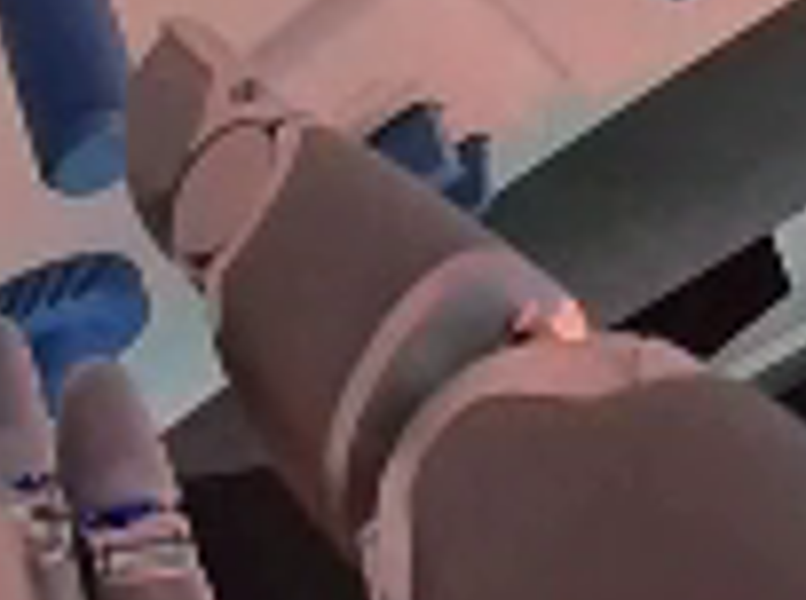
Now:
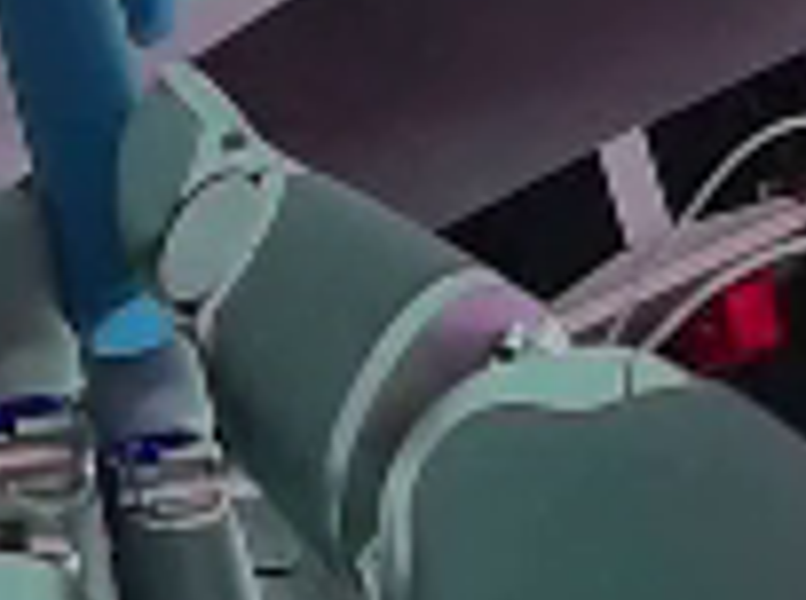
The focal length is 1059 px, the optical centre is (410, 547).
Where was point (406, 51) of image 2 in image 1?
[643, 172]
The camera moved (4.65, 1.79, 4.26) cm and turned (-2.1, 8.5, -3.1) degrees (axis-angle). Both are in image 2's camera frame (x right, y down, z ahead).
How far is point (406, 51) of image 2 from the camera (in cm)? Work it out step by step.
In image 1: (643, 172)
Lens distortion: too large to triangulate
Depth by eye ≈ 43.4 cm
